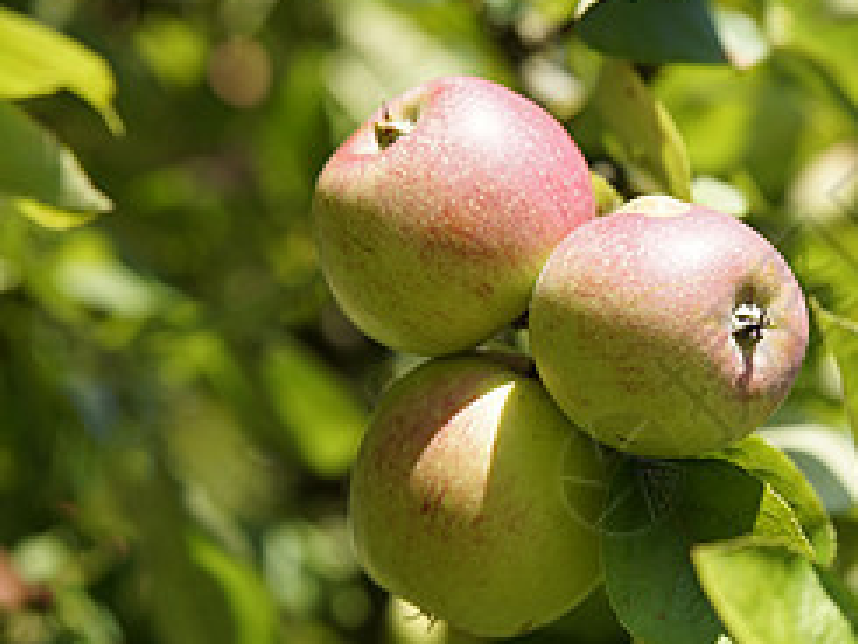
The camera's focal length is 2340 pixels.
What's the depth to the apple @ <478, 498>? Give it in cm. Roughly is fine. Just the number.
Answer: 52
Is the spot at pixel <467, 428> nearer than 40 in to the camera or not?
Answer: yes
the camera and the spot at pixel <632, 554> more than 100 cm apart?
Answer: no
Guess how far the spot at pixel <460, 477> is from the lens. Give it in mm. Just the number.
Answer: 518
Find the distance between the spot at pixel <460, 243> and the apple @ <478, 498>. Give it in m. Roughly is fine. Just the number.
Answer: 0.06
